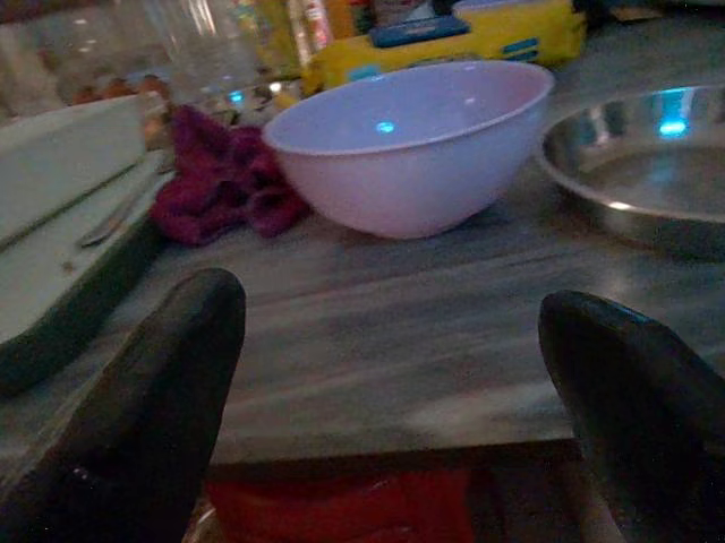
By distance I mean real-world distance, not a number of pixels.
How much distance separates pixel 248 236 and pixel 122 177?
0.154 meters

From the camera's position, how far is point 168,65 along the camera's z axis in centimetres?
65.8

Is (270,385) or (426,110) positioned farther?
(426,110)

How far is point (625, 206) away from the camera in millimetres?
179

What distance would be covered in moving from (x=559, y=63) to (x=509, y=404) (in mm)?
376

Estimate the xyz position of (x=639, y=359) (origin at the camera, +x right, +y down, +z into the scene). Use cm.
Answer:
(4.2, 1.4, 6.9)

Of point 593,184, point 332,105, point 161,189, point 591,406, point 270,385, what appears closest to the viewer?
point 591,406

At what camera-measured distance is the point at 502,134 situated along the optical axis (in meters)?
0.177

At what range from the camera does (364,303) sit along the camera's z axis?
203mm

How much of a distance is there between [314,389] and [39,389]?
12.8cm

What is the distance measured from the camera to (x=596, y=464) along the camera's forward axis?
0.259 feet

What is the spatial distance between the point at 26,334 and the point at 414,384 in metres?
0.166

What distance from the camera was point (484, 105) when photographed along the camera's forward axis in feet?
0.846

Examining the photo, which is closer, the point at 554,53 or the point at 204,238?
the point at 204,238

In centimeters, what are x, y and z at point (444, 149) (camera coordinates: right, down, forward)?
(3.1, -4.6, 17.5)

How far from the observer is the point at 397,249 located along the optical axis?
23.1cm

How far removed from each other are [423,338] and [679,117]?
196 mm

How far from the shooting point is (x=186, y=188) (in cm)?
28.9

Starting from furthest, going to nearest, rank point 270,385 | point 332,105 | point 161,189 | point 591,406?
point 161,189 → point 332,105 → point 270,385 → point 591,406

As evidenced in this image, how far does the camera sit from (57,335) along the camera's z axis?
20.4 cm

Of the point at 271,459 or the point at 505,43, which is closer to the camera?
the point at 271,459

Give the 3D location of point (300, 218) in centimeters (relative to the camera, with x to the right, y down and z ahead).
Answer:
(-3.9, -3.2, 28.3)

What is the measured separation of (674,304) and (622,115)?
13.1cm
